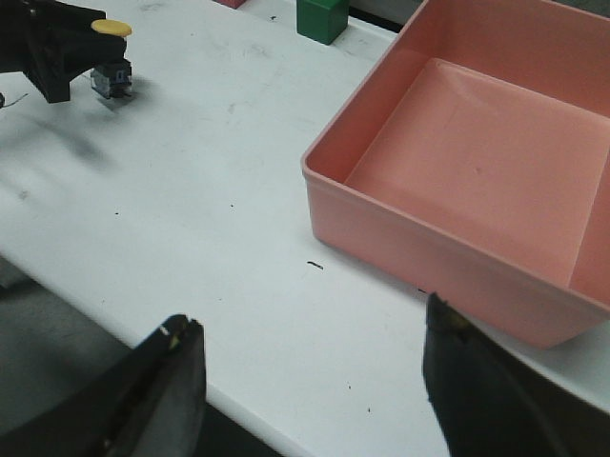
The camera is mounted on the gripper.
What lateral and vertical jog brings the TCP onto the line toward the yellow cap?
Options: right 19.9 centimetres, then down 8.4 centimetres | left 19.9 centimetres, then up 8.4 centimetres | left 19.9 centimetres, then down 8.4 centimetres | right 19.9 centimetres, then up 8.4 centimetres

left 19.9 centimetres, then up 8.4 centimetres

Is the gap between the fingertips and the pink bin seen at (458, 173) smaller than 90 centimetres?
Options: No | Yes

Yes

What's the distance from my viewpoint to the yellow cap?
Options: 103.7 centimetres | 156.3 centimetres | 68.8 centimetres | 45.7 centimetres

45.7 centimetres

